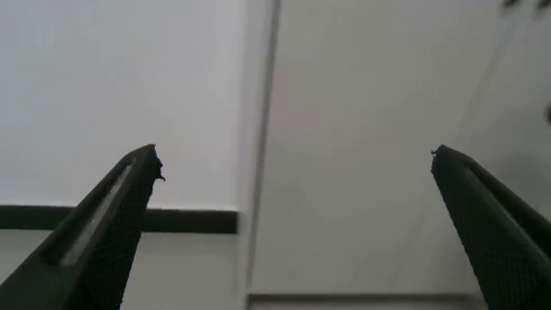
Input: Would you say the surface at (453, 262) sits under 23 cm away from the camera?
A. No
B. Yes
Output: A. No
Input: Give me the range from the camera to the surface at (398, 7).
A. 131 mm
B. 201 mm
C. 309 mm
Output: C. 309 mm
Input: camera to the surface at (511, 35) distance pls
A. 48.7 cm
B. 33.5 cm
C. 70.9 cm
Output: B. 33.5 cm
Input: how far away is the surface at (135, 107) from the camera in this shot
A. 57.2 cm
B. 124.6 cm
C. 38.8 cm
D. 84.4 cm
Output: A. 57.2 cm
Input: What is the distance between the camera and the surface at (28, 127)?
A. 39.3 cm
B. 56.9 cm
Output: B. 56.9 cm
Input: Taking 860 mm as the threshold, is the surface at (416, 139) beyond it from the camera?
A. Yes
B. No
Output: B. No
